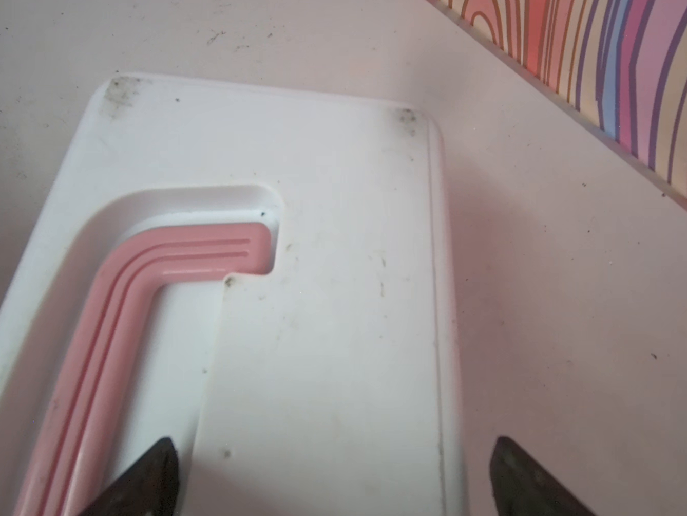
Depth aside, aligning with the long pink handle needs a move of 2.0 inches left and 1.5 inches up.
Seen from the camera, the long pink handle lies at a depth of 4.4 inches.
